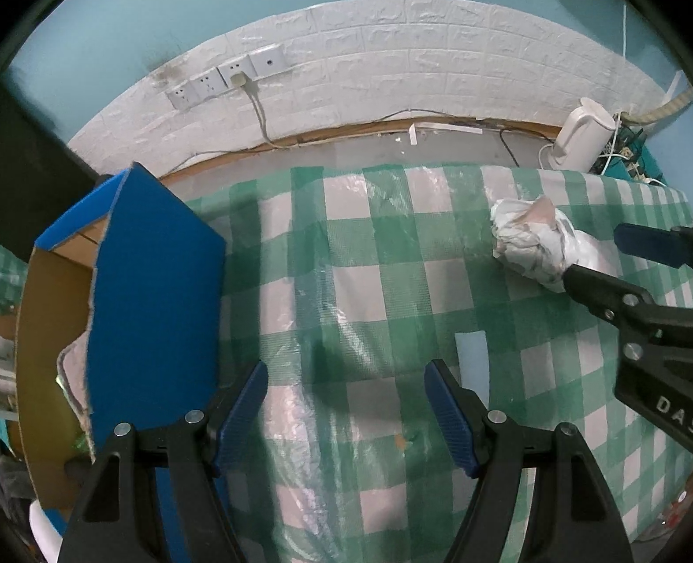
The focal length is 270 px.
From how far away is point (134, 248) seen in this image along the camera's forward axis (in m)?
0.108

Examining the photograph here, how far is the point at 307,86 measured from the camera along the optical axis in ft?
1.816

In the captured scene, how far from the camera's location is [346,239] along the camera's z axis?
0.580ft

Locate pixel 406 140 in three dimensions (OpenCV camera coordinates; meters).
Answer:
(0.170, -0.403, 0.683)

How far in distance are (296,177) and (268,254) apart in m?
0.066

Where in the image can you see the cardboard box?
[33, 324]

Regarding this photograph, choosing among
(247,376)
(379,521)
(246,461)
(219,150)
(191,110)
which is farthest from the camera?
(219,150)

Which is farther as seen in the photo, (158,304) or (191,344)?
(191,344)

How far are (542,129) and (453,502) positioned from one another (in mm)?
993

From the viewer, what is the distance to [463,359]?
14.5 centimetres

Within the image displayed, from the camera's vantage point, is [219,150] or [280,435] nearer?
[280,435]

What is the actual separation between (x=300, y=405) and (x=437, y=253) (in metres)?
0.131

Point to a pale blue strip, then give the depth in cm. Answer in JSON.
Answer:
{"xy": [472, 360], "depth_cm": 14.4}

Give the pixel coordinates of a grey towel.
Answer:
(71, 368)

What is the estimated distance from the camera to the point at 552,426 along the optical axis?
0.132 m

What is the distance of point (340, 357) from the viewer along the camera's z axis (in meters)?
0.152

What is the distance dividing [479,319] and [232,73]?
726mm

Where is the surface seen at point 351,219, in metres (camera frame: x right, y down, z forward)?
(0.003, -0.042, 0.180)

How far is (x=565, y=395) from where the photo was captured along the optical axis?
13.8 cm

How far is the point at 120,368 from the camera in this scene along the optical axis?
0.089 metres
